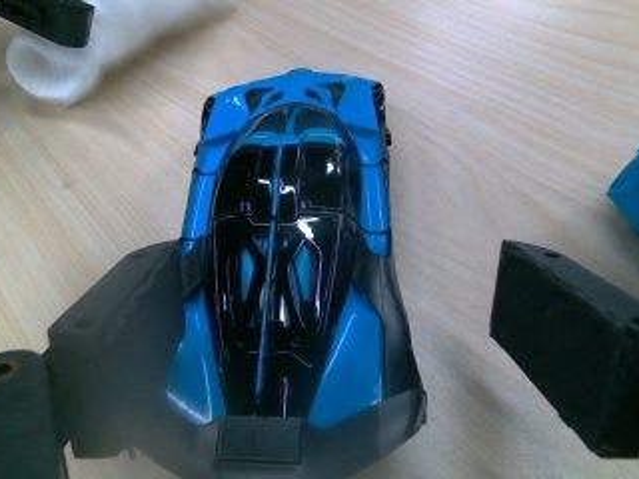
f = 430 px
please estimate depth for the spot at (x=558, y=220)
A) 14 cm
B) 24 cm
A
whats closer to the camera the spot at (x=210, y=328) or the spot at (x=340, y=22)
A) the spot at (x=340, y=22)
B) the spot at (x=210, y=328)
B
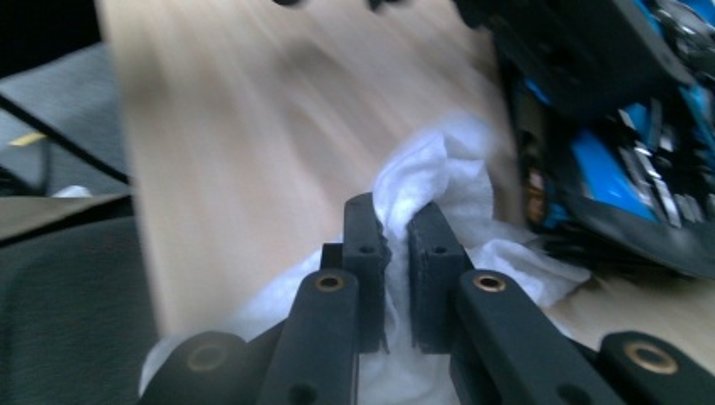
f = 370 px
please estimate depth for the spot at (x=312, y=22)
A) 37 cm
B) 10 cm
C) 19 cm
D) 5 cm
C
whats closer to the camera the spot at (x=336, y=291) or the spot at (x=390, y=238)
A) the spot at (x=336, y=291)
B) the spot at (x=390, y=238)
A
